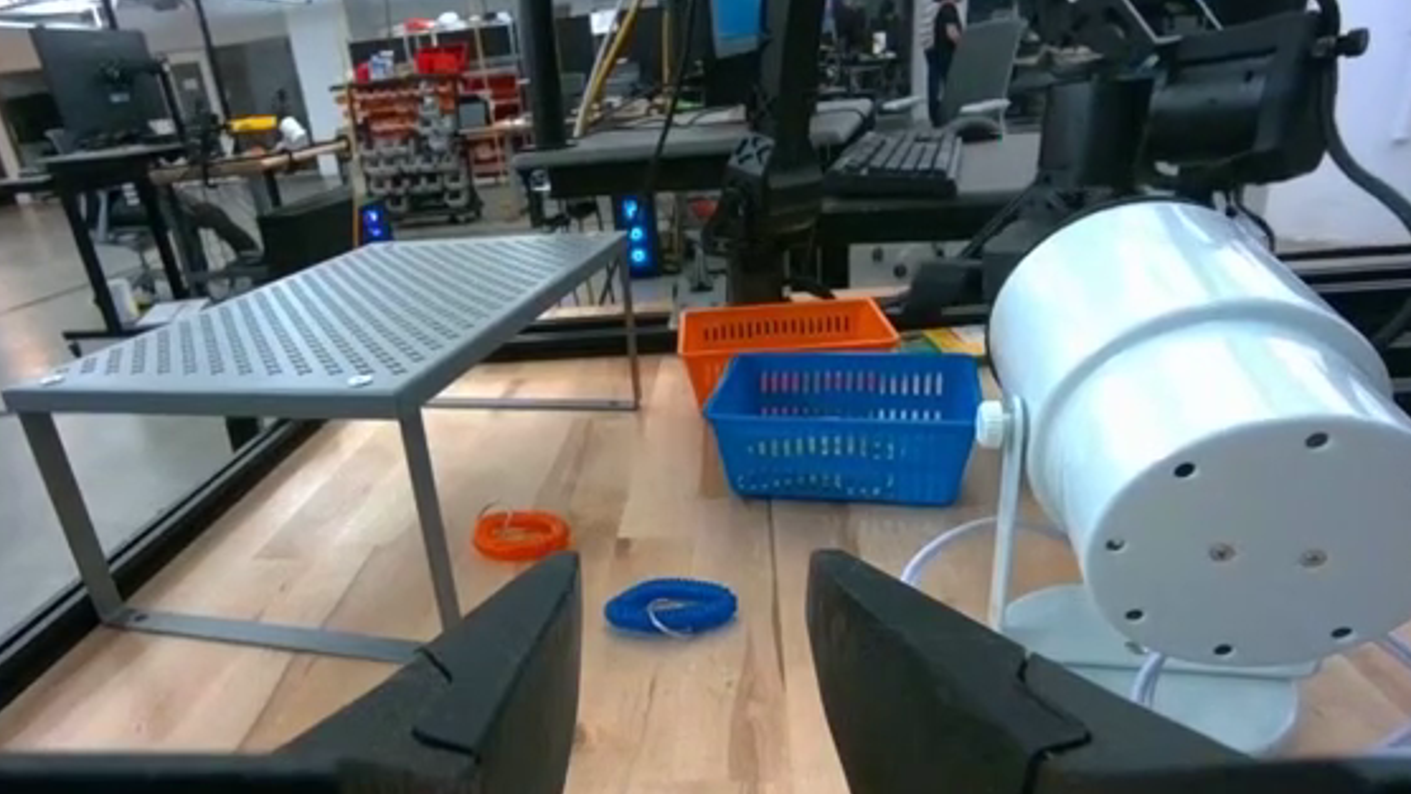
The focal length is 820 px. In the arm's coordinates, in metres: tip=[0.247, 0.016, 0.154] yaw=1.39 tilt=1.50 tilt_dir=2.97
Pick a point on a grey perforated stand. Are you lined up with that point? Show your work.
Grey perforated stand: at (343, 343)
Where the gripper would land, going straight down: below the picture
Error right in the picture: about -0.152 m
Error up in the picture: about 0.286 m
Picture right, in the arm's axes = (cos(yaw), sin(yaw)) = (cos(1.39), sin(1.39)) = (0.180, 0.984)
Picture up, in the arm's axes = (-sin(yaw), cos(yaw)) = (-0.984, 0.180)
Move = error right * picture right + error up * picture up = -0.152 * (0.180, 0.984) + 0.286 * (-0.984, 0.180) = (-0.309, -0.098) m
Goal = tip + move = (0.247, 0.016) + (-0.309, -0.098) = (-0.062, -0.082) m
Length of the move = sqrt((-0.309)^2 + (-0.098)^2) = 0.324 m
Lined up (within 0.02 m)? 0.324 >= 0.02, so no
